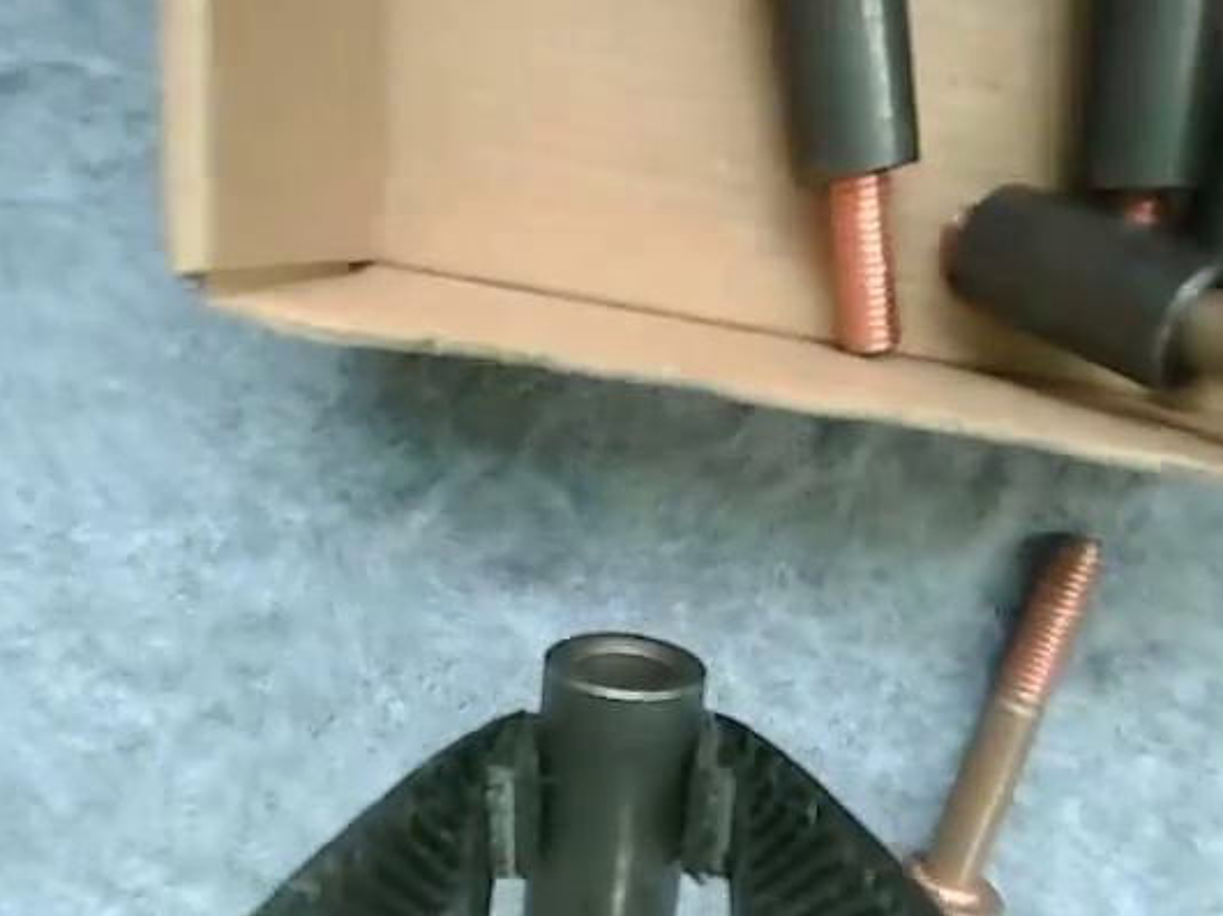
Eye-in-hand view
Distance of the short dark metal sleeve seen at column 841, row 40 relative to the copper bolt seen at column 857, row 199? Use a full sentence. The distance of the copper bolt seen at column 857, row 199 from the short dark metal sleeve seen at column 841, row 40 is about 2 cm.
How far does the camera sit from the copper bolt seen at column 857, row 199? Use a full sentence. The copper bolt seen at column 857, row 199 is at a depth of 14 cm.
